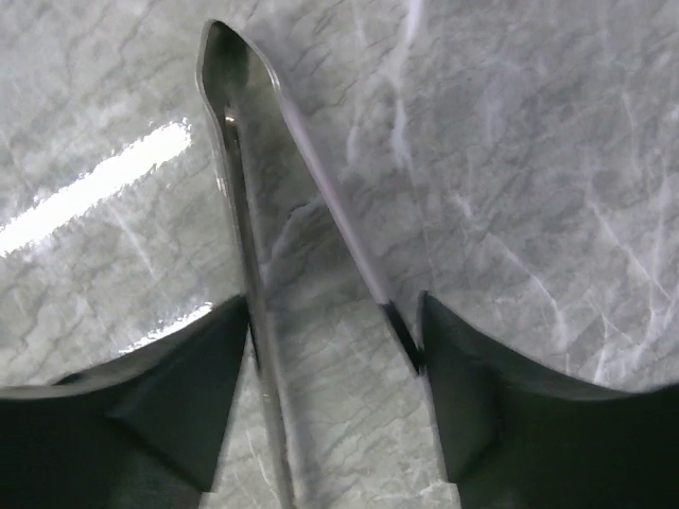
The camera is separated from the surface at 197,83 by 12 cm.
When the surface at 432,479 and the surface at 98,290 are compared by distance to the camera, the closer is the surface at 98,290.
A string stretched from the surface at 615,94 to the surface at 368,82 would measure 8 cm.
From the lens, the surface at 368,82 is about 13 cm away.
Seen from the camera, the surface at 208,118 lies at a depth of 13 cm.
